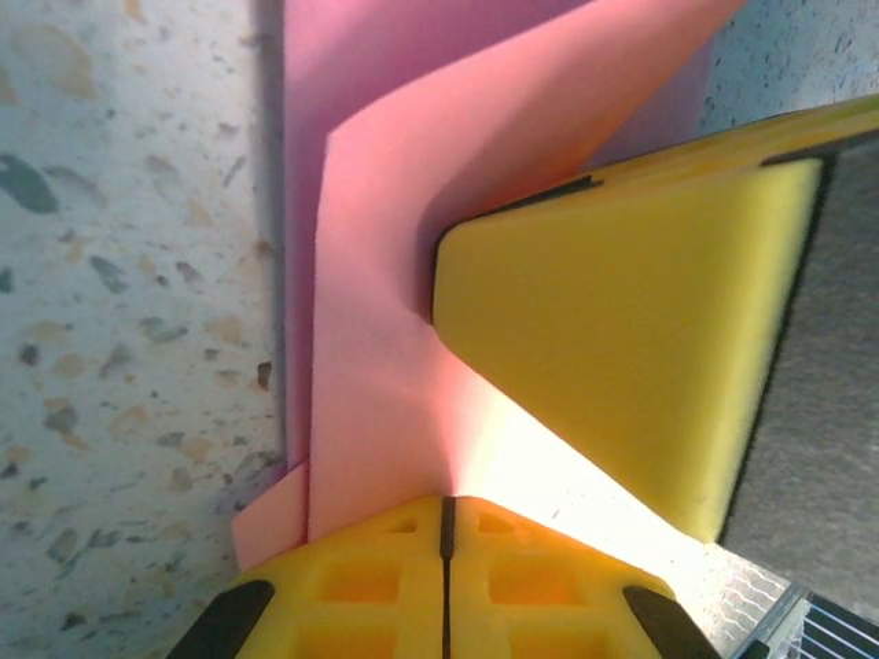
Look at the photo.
what correction lines the end effector up with the pink paper at <434, 110>? horizontal and vertical
I need it in mm. Answer in JSON. Use signs: + is right and up.
=> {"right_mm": -2, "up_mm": 67}
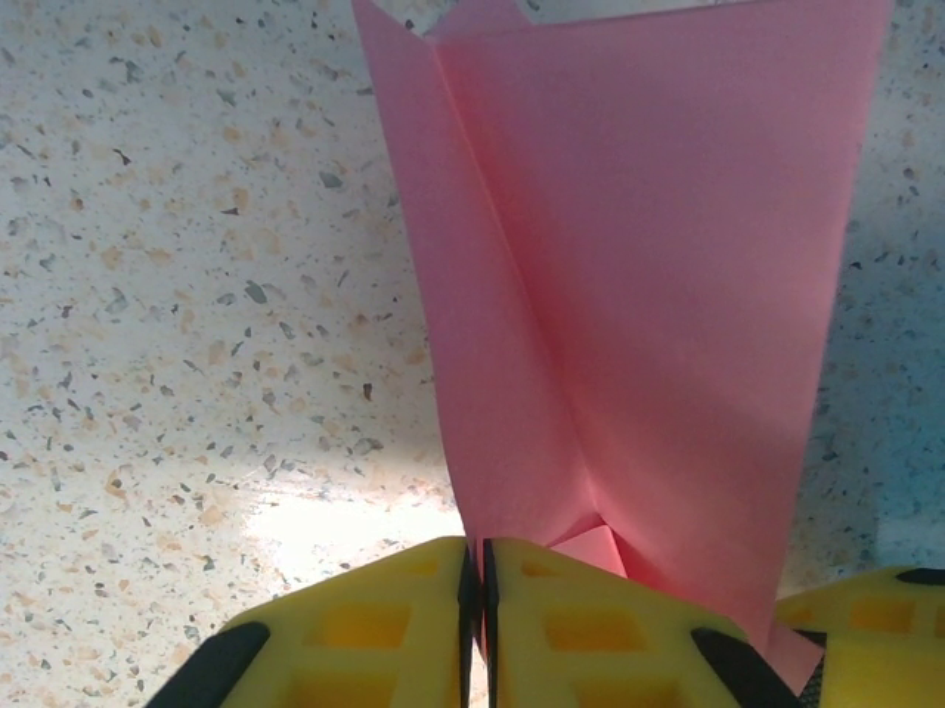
what correction lines the end effector up with the paper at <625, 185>? horizontal and vertical
I need it in mm. Answer in JSON. Use signs: + is right and up.
=> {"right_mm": 27, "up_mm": 51}
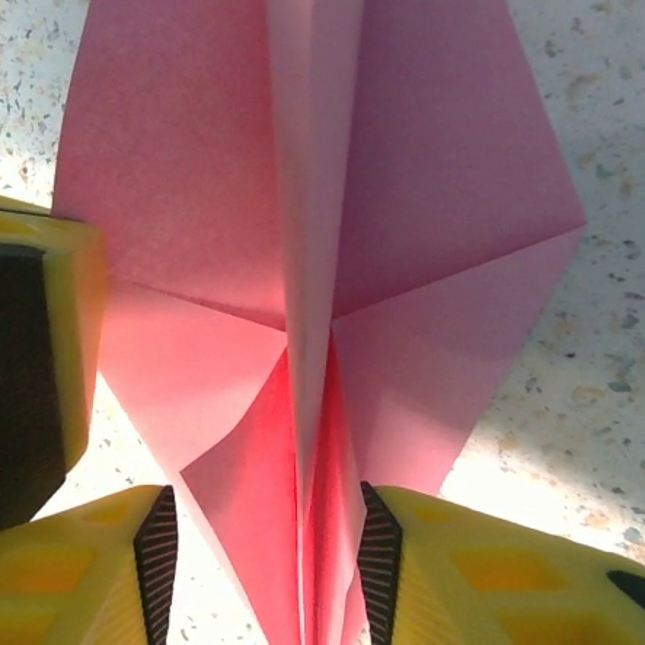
what correction lines the end effector up with the paper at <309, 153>? horizontal and vertical
I need it in mm. Answer in JSON. Count right and up as positive.
=> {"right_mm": 8, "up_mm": 51}
